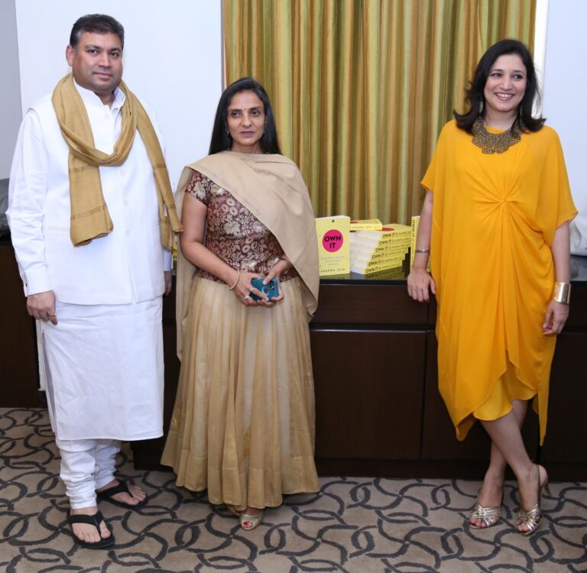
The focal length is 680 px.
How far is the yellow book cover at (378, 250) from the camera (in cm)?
270.1
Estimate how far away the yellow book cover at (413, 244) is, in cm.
268.2
